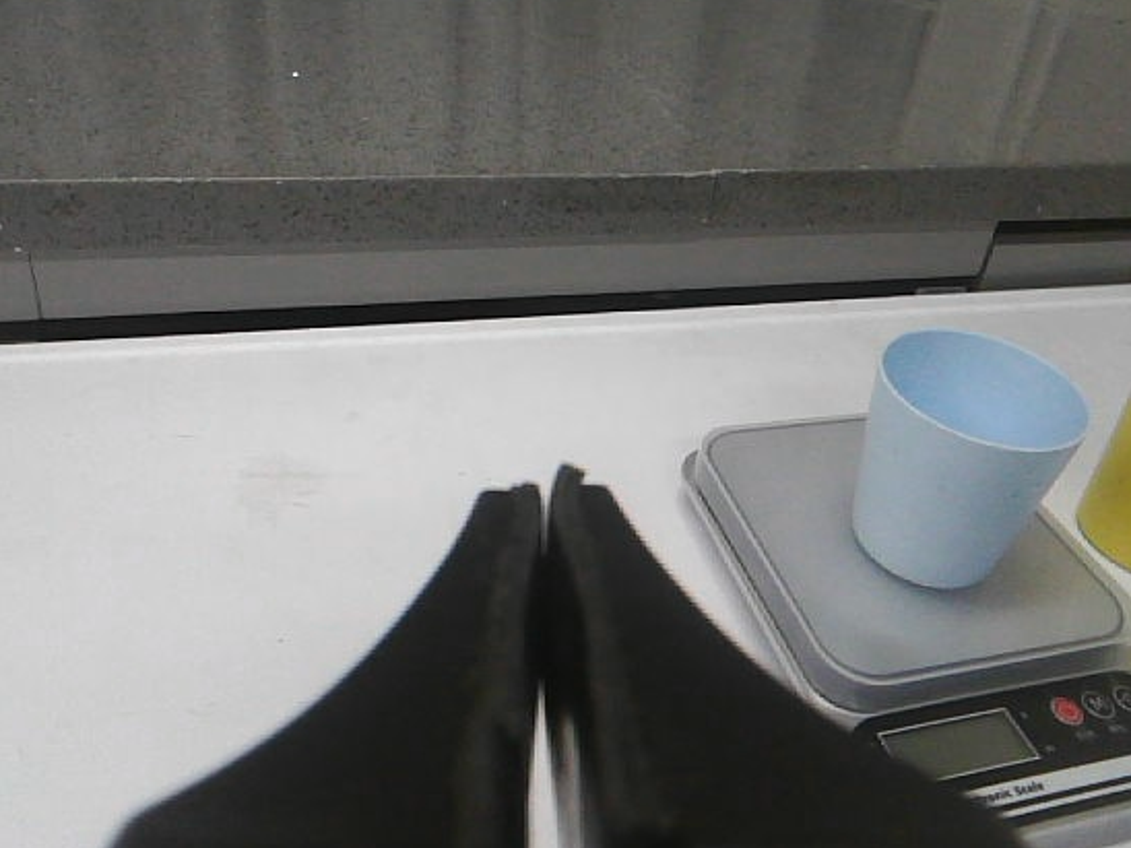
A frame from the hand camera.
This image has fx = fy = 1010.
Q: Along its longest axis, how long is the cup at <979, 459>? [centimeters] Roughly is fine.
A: Around 10 cm.
